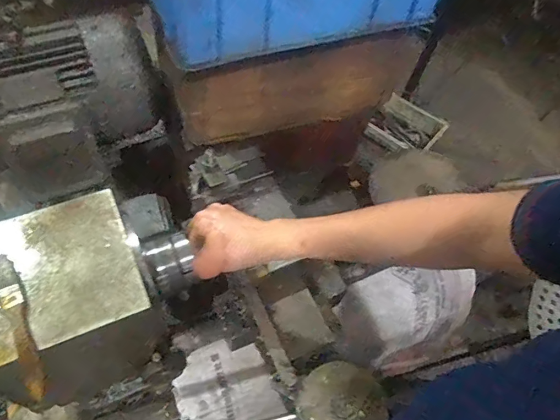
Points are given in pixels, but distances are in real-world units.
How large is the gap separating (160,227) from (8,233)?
2.247 ft

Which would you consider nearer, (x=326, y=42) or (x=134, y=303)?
(x=134, y=303)

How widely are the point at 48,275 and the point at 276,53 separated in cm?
40.0

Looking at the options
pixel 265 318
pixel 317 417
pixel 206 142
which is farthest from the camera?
pixel 206 142

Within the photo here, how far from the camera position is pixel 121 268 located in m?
0.419

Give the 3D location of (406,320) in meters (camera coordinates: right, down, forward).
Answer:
(0.226, 0.200, 0.779)

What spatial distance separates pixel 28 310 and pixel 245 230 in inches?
8.86

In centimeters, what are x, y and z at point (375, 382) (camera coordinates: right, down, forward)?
(11.5, 20.9, 51.7)

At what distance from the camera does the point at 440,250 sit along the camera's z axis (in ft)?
1.386

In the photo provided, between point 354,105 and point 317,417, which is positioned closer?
point 317,417

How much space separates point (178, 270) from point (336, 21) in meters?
0.386

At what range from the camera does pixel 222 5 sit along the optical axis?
489mm

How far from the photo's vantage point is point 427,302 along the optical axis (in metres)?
0.778

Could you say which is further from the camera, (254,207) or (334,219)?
(254,207)

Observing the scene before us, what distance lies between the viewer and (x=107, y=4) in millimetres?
1163

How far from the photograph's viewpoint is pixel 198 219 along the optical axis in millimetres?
464

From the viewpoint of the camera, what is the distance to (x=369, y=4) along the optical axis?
23.07 inches

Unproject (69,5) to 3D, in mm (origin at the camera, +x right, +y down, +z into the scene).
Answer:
(-558, -539, 1104)

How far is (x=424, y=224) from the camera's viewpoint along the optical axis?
1.376 ft

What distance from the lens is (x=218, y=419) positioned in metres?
0.664

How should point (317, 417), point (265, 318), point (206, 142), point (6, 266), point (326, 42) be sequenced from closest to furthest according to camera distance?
1. point (6, 266)
2. point (317, 417)
3. point (265, 318)
4. point (326, 42)
5. point (206, 142)

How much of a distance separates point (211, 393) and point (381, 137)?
0.620m

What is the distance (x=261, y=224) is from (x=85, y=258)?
0.188 metres
